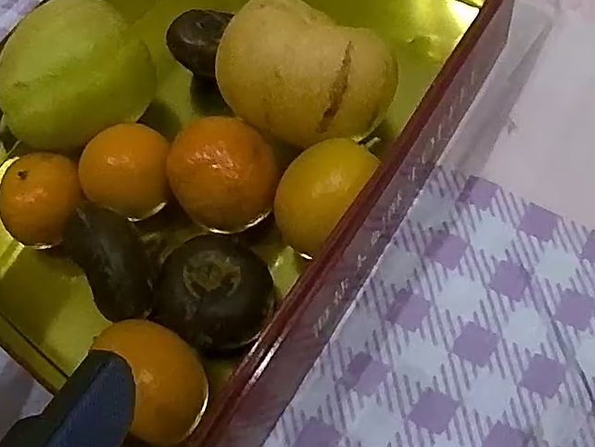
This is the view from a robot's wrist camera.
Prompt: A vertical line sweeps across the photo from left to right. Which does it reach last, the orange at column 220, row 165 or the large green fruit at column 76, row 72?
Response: The orange.

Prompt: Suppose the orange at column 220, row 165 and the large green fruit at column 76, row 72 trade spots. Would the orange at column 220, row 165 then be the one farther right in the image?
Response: No.

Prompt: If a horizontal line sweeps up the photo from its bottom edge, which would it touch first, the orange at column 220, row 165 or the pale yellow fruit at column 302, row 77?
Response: The orange.

